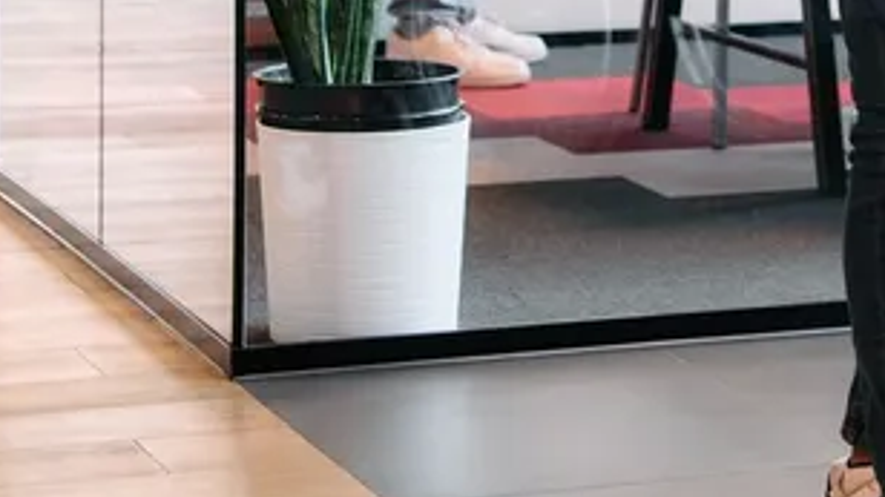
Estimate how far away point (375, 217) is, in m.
4.422
